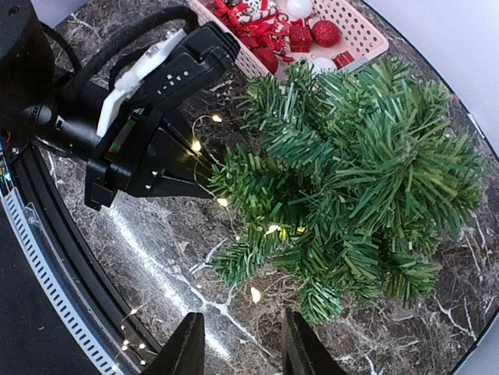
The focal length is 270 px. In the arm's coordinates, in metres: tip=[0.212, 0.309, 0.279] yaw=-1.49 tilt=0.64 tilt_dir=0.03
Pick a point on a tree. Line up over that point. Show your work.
Tree: at (359, 179)
Going straight down, the gripper lands at: (238, 277)
Offset right in the image ~ 0.058 m
Offset up in the image ~ 0.061 m
Image right, in the arm's axes = (cos(yaw), sin(yaw)) = (cos(-1.49), sin(-1.49)) = (0.081, -0.997)
Image up, in the arm's axes = (-sin(yaw), cos(yaw)) = (0.997, 0.081)
Move = offset right * image right + offset up * image up = 0.058 * (0.081, -0.997) + 0.061 * (0.997, 0.081) = (0.066, -0.053) m
Goal = tip + move = (0.212, 0.309) + (0.066, -0.053) = (0.278, 0.256) m
Distance to move = sqrt(0.066**2 + (-0.053)**2) = 0.085 m
Lined up before moving (within 0.02 m)? 0.085 >= 0.02, so no
